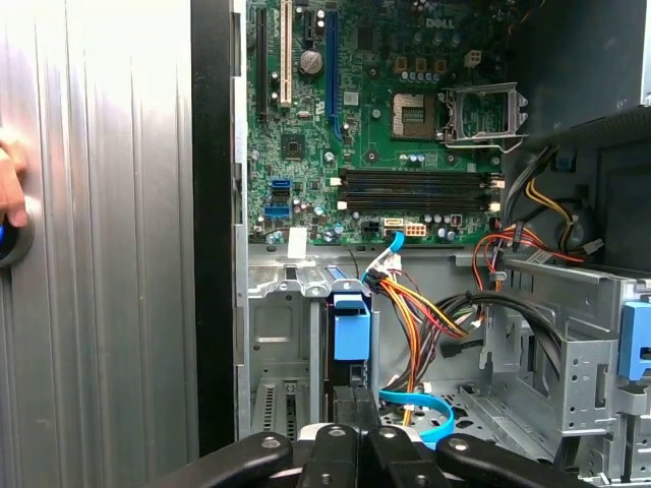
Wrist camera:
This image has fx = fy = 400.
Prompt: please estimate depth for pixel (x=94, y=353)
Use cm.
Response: Roughly 37.7 cm

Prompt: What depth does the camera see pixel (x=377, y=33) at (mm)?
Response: Roughly 359 mm

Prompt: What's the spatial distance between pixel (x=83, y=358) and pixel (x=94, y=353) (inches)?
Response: Roughly 0.4 in

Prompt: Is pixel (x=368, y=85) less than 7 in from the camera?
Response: No

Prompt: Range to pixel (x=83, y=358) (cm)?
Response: Roughly 37.6 cm

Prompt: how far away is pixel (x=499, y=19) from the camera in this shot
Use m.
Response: Roughly 0.365 m

